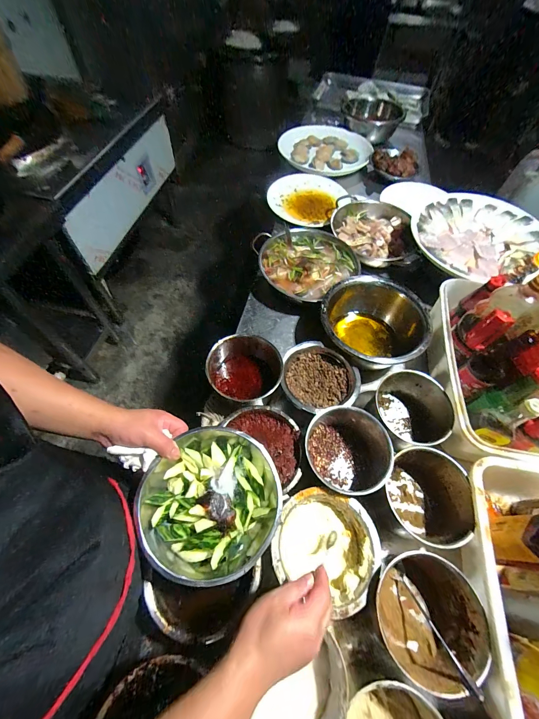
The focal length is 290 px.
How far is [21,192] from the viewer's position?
110.3 cm

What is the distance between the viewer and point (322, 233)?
0.88 m

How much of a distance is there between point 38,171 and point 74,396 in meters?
1.38

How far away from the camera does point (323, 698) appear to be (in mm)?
390

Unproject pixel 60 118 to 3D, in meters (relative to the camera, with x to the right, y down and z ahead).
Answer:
(-0.903, -1.039, 1.257)

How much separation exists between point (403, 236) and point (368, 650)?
0.97 metres

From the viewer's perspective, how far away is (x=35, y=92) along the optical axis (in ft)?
4.18

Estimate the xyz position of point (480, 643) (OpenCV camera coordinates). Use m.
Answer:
(0.295, 0.396, 0.406)

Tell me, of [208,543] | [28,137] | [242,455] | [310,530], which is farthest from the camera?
[28,137]

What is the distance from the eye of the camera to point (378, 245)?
35.40 inches

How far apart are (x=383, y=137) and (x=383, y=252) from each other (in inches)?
32.04

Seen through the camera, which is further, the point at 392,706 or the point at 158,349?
the point at 158,349

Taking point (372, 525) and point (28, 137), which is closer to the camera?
point (372, 525)

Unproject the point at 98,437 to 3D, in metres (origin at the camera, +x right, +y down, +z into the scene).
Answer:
(-0.249, 0.114, 0.424)

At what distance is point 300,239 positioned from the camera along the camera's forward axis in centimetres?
85.9

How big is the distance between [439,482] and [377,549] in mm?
196

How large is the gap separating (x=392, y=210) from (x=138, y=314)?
4.473 ft

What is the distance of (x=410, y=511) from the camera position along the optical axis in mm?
568

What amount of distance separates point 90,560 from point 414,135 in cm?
208.6

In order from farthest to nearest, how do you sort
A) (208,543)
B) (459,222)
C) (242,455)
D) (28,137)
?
(28,137), (459,222), (242,455), (208,543)

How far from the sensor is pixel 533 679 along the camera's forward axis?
15.11 inches

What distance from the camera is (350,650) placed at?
46.4 centimetres

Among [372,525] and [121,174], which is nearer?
[372,525]
